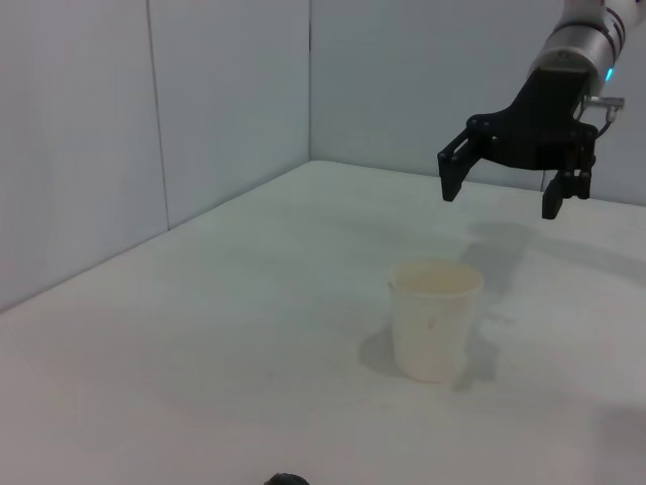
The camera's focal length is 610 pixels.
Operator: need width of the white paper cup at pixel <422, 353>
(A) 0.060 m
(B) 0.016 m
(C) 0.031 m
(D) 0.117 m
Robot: (A) 0.060 m
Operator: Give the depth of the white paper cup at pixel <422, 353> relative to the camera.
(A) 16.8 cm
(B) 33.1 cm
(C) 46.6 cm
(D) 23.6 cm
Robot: (C) 46.6 cm
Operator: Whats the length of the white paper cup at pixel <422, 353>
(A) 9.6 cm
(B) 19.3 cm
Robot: (A) 9.6 cm
